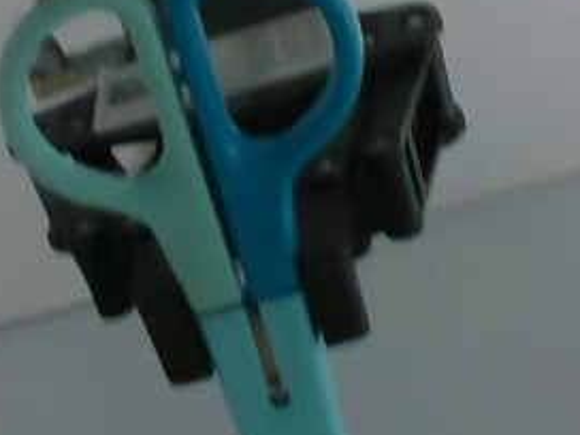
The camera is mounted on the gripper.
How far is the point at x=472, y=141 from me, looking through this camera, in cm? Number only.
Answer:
97.3
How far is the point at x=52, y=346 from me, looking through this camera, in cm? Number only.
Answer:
88.1
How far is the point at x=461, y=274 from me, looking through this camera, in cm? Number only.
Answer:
92.1
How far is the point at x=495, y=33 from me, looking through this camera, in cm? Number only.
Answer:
93.6
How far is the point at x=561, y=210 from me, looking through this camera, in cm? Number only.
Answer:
98.7
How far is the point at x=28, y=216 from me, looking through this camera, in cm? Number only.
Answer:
87.5
